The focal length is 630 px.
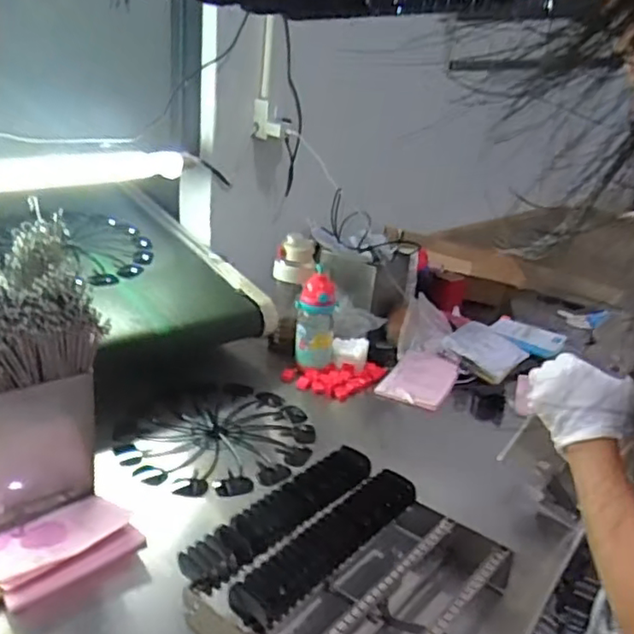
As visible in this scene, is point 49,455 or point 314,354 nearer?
point 49,455

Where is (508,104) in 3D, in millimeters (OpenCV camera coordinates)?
(358, -396, 1179)

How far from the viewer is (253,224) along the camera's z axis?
153.5cm

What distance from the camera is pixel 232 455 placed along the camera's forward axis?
3.352ft

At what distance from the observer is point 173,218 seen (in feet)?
4.836

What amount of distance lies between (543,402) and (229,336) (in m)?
0.736

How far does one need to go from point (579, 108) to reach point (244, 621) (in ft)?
3.830

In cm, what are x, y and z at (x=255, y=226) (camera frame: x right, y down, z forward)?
(-14.9, -22.0, 154.5)

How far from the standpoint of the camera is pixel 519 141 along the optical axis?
4.438 feet

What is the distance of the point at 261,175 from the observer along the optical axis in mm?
1473

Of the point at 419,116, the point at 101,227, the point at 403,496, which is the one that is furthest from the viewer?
the point at 101,227

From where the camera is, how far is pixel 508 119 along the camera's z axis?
1238 mm

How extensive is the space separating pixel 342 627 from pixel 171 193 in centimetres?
100.8

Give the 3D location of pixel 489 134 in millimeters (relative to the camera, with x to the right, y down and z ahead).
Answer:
(348, -369, 1279)

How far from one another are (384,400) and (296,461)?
277 millimetres

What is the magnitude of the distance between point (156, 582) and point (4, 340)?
35.4 cm

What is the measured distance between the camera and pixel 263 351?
1.343 m

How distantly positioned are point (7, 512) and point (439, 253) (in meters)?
1.117

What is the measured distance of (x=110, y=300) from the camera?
115.6 cm

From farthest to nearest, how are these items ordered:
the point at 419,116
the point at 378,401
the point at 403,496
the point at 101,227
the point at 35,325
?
1. the point at 101,227
2. the point at 378,401
3. the point at 419,116
4. the point at 403,496
5. the point at 35,325

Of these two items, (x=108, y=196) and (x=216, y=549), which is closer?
(x=216, y=549)

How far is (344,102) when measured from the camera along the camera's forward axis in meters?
1.009
